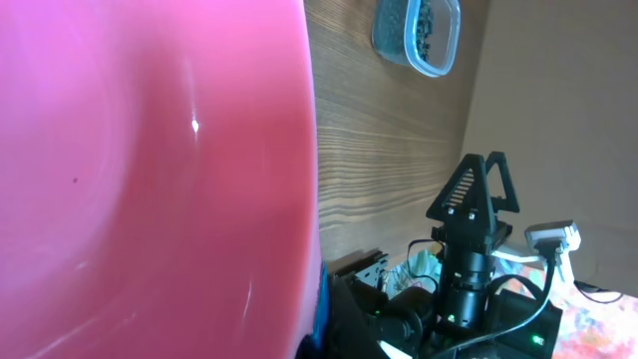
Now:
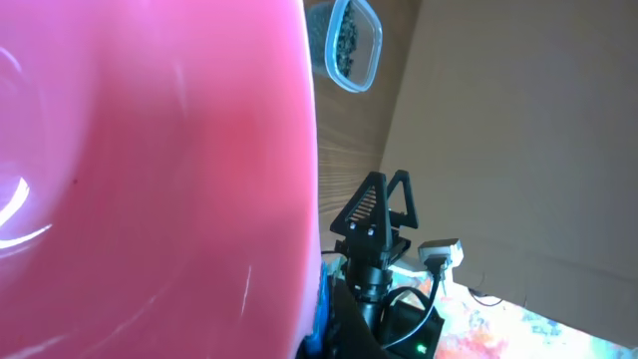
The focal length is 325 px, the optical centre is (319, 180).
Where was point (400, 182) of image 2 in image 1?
[495, 165]
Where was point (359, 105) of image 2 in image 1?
[435, 89]
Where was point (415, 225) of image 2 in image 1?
[516, 209]
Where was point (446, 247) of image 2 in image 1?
[559, 230]
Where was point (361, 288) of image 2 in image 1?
[461, 276]
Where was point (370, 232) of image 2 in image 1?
[471, 216]
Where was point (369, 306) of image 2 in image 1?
[471, 294]
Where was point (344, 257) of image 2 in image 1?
[438, 245]
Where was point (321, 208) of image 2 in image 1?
[402, 200]
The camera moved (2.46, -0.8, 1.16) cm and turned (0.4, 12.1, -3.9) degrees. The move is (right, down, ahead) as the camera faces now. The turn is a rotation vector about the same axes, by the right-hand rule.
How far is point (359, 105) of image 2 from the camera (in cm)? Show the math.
Same point in image 1: (435, 89)
Lens distortion: small
With the camera's turn undone = (435, 89) rotated by (-0.4, -12.1, 3.9) degrees = (367, 101)
Disparity in x = 367 - 359 = 8 px, too small to triangulate
Depth: about 70.5 cm
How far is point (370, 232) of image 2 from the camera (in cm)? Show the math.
Same point in image 1: (471, 216)
Lens distortion: small
With the camera's turn undone = (471, 216) rotated by (-0.4, -12.1, 3.9) degrees = (391, 223)
Disparity in x = 391 - 370 = 21 px
Pixels from centre = 391 - 319 = 72 px
Depth = (focal length * move right - pixels from centre * move ahead) / disparity = (325 * 2.46 - 72 * 1.16) / 21 = (799.5 - 83.52) / 21 = 715.98 / 21 = 34.1 cm
